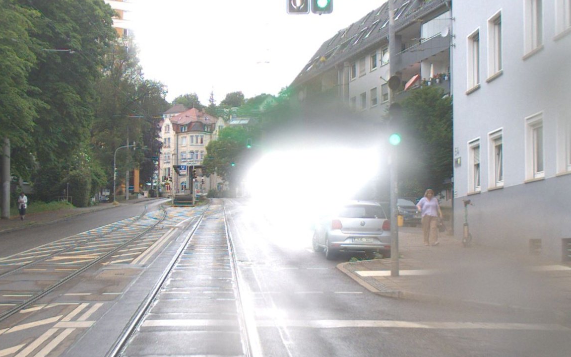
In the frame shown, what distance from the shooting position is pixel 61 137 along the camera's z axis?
57487mm

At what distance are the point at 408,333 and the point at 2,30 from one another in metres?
33.2

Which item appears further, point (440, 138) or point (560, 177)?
point (440, 138)

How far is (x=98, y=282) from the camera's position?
15813mm

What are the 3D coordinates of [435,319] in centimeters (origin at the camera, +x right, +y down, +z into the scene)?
(209, 187, 1130)

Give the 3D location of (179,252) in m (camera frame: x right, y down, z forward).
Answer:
(-3.11, 2.07, 23.42)

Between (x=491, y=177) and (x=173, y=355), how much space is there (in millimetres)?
15611

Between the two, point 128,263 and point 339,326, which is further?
point 128,263

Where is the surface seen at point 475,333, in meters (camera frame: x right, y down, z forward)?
(2.39, 1.87, 10.21)

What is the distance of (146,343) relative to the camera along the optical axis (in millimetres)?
9164

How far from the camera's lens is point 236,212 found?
70.6 m

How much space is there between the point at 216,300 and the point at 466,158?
1357cm

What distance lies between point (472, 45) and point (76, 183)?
5128 cm

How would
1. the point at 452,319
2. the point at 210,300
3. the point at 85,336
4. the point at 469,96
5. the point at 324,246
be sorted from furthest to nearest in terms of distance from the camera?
the point at 469,96 > the point at 324,246 > the point at 210,300 > the point at 452,319 > the point at 85,336

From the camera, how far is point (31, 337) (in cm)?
962

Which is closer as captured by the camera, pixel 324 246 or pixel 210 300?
pixel 210 300

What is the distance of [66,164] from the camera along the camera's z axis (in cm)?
6085

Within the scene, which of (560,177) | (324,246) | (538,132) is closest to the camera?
(560,177)

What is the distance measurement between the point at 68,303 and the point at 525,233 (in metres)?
11.7

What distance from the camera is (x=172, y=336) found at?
9.65m

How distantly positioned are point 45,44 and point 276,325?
3676 centimetres

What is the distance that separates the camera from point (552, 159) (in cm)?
1828

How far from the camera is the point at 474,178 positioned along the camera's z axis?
24153mm
